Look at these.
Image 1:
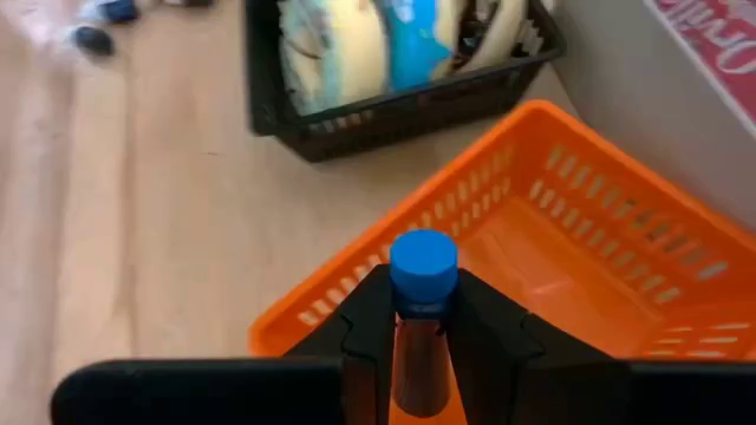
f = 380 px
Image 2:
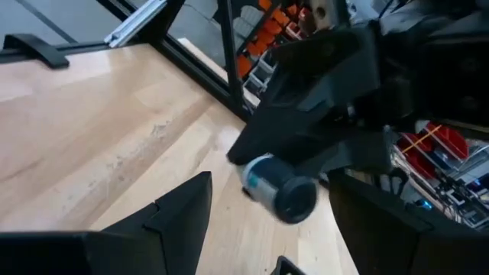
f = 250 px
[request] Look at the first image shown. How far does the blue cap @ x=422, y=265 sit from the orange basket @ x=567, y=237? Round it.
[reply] approx. 13cm
